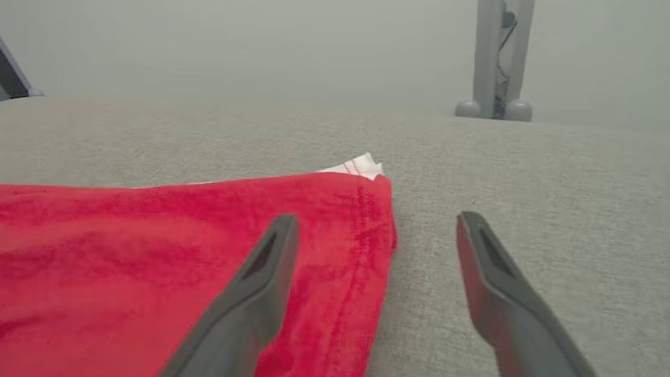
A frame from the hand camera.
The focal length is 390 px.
For the spot at [605, 235] and the spot at [370, 89], whose distance to the camera is larger?
1) the spot at [370, 89] 2) the spot at [605, 235]
=> 1)
Give me the depth of the spot at [516, 357].
1) 7 cm 2) 4 cm 3) 3 cm 4) 2 cm
=> 1)
What distance is the spot at [277, 236] from the camera at?
1) 14 cm 2) 10 cm
=> 2)
Tell me which of the spot at [309, 322] and the spot at [639, 65] is more distant from the lens.
1) the spot at [309, 322] 2) the spot at [639, 65]
=> 2)
Checking: how far is the spot at [10, 359] from my camera right now?
1) 12 cm 2) 8 cm 3) 17 cm
=> 3)
